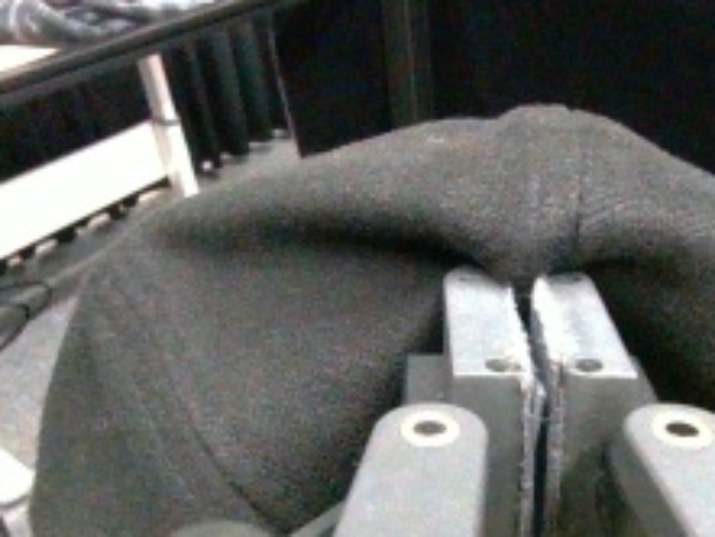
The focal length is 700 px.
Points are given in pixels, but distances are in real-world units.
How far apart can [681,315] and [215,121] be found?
8.539ft

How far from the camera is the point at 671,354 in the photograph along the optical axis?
99 millimetres

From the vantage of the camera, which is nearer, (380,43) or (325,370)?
(325,370)

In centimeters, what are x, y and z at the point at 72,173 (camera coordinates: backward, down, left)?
(-178.3, -22.8, 67.2)

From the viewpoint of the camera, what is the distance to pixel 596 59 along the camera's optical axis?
1.438 m

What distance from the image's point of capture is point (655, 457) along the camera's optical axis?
0.064 metres

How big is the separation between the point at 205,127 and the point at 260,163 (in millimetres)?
221

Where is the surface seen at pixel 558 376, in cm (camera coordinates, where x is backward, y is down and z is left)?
(-7.8, 1.2, -2.3)

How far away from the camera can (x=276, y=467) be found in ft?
0.310

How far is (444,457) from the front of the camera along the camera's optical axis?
0.214 feet

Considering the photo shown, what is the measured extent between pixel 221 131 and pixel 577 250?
2619 mm

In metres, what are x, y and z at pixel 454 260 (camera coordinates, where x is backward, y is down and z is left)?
(-0.105, -0.001, -0.015)

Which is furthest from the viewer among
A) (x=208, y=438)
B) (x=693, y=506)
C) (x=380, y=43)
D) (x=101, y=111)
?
(x=101, y=111)

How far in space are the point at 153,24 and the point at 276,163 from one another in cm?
140.4

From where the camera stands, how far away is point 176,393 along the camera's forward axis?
0.324 ft

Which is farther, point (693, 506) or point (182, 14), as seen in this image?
point (182, 14)

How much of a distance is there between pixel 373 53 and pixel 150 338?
1.668m

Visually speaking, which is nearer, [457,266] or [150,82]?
[457,266]

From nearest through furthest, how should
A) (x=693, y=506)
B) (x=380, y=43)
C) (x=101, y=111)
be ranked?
(x=693, y=506) → (x=380, y=43) → (x=101, y=111)

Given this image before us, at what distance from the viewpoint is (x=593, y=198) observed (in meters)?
0.094

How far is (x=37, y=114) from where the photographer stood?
6.506 ft

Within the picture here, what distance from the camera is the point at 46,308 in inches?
77.65

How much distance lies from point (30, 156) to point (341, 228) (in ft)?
6.925
